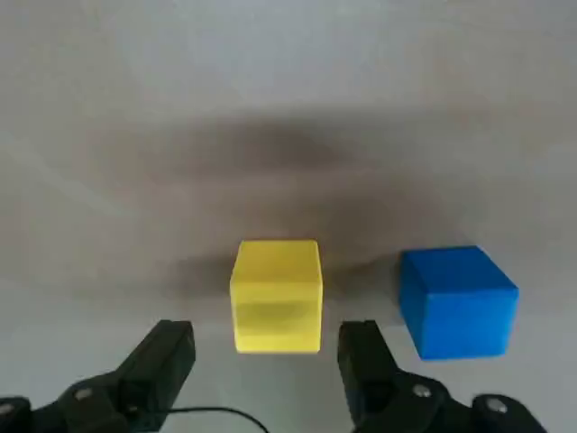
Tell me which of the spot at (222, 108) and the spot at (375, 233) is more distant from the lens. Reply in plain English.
That would be the spot at (375, 233).
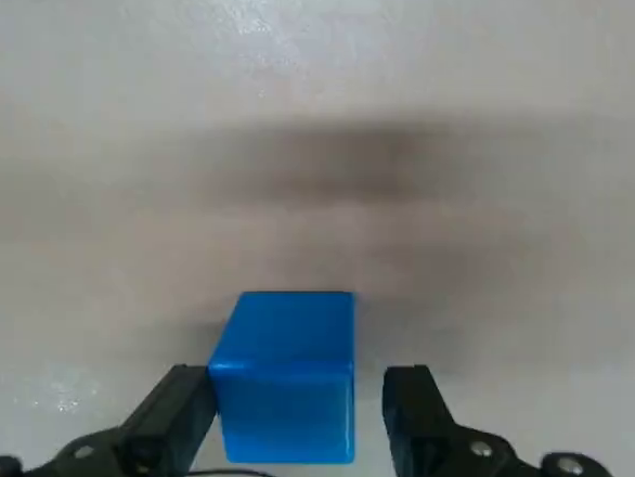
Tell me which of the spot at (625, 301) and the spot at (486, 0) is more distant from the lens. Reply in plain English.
That would be the spot at (625, 301).
